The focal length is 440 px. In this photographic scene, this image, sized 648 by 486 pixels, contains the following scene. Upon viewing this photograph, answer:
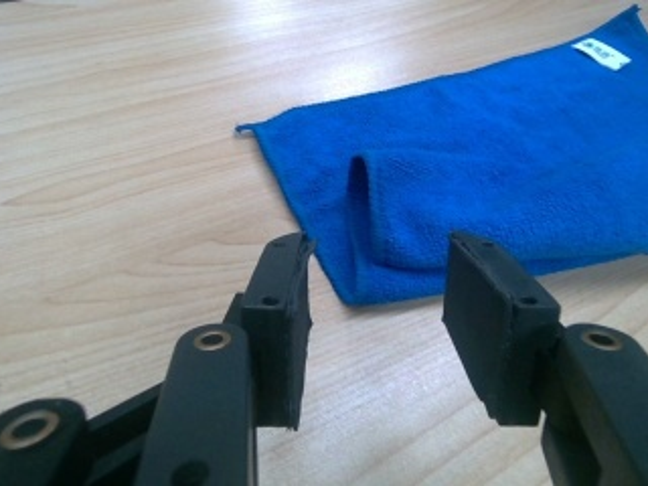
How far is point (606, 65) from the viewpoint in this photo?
29.1 cm

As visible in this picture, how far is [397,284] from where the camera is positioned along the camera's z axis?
173 millimetres

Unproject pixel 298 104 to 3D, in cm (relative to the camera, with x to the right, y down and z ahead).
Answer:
(-1.4, -7.7, 24.3)

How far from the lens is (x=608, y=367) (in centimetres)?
6.1

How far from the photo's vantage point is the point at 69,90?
0.235m

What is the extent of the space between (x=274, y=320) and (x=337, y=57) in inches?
9.45

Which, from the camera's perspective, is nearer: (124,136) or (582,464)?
(582,464)

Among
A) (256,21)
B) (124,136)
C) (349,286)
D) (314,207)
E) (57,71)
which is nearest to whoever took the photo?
(349,286)

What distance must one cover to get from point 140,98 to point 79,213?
0.082m

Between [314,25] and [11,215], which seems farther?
[314,25]

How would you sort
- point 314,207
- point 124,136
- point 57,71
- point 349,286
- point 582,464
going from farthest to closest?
point 57,71 → point 124,136 → point 314,207 → point 349,286 → point 582,464

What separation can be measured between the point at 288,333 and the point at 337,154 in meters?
0.154

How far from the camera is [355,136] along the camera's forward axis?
0.227 metres

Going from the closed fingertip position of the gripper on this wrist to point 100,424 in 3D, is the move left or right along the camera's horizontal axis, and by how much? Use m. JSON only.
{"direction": "left", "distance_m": 0.044}

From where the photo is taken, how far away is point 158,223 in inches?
7.30

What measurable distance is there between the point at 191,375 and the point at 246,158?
164 millimetres

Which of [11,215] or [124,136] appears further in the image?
[124,136]

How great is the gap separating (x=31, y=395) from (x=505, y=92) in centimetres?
27.6

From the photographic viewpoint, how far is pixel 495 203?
19.8cm

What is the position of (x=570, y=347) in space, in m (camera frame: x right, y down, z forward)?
(0.038, 0.016, 0.067)

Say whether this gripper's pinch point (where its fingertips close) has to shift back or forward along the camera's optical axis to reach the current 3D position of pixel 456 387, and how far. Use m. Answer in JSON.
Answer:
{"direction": "forward", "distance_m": 0.038}

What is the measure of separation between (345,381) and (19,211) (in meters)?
0.150

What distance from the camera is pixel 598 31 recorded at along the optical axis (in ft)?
1.046

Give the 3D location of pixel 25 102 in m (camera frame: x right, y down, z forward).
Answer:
(-0.153, -0.072, 0.226)

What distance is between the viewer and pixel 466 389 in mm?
152

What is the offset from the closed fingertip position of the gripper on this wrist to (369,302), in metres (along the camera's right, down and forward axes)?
(0.006, 0.015, 0.056)

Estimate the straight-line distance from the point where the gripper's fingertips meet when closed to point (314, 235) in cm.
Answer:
7.5
